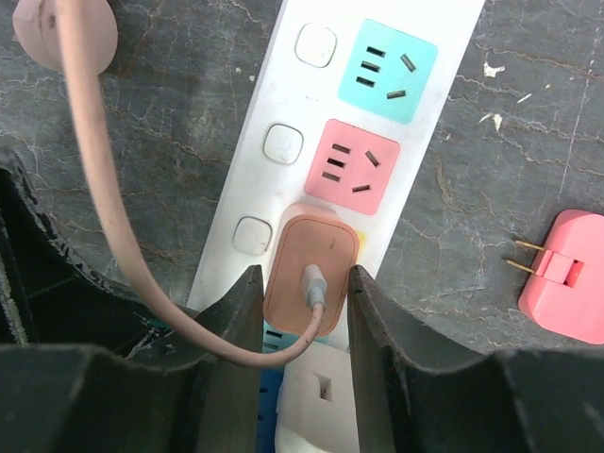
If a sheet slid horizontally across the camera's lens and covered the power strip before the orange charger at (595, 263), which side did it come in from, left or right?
Left.
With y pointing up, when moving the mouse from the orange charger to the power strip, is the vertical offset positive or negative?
Positive.
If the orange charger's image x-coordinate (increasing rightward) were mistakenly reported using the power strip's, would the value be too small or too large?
Too small.
